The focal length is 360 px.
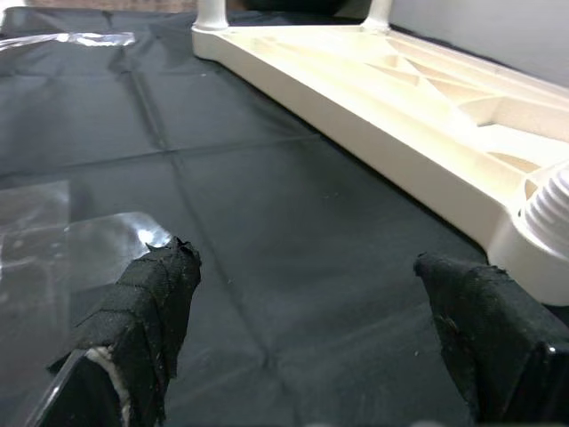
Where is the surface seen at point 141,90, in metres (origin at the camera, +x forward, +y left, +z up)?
(0.379, 0.154, 0.130)

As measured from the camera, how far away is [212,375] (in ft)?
0.473

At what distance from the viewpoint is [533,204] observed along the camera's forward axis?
198 mm

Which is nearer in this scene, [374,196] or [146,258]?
[146,258]

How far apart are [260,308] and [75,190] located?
14.7 cm

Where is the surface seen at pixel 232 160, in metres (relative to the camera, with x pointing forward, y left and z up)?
(0.286, 0.044, 0.042)

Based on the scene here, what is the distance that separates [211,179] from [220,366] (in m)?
0.145

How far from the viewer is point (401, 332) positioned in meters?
0.170

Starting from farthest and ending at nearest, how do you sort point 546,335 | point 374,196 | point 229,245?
point 374,196, point 229,245, point 546,335

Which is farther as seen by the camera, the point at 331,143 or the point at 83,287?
the point at 331,143

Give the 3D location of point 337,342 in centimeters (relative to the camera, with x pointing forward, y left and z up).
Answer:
(16.3, -2.2, -5.7)

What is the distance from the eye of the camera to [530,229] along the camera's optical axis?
19.8 centimetres

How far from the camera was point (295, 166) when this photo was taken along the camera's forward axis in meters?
0.289

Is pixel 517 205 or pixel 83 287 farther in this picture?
pixel 517 205

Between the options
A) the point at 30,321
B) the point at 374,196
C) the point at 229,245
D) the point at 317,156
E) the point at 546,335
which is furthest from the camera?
the point at 317,156

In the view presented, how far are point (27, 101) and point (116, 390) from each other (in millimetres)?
357

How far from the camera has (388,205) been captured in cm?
25.9

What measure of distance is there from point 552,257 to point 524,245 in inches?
0.56

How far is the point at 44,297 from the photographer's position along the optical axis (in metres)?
0.164

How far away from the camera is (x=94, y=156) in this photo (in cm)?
26.5

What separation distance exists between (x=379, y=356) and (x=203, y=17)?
496 mm

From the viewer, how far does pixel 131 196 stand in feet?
0.760

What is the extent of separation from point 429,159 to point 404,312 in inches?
4.86
